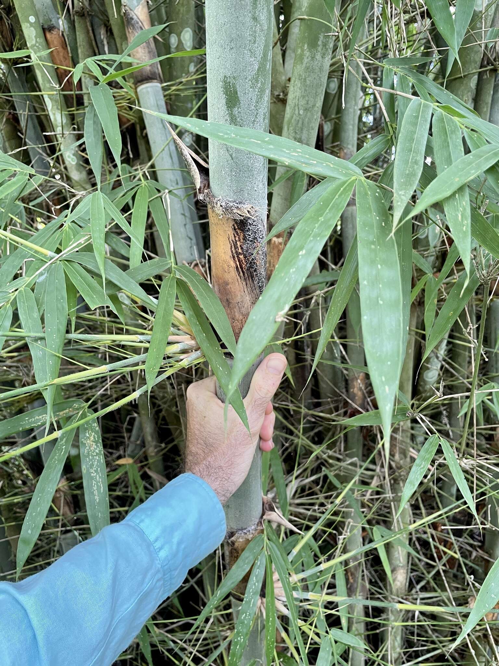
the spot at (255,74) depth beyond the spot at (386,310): 14.3 centimetres
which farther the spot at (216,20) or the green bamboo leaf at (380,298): the spot at (216,20)
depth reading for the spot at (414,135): 61.3 centimetres
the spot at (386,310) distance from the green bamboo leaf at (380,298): 1.1 centimetres
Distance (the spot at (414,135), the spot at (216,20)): 24.8 centimetres
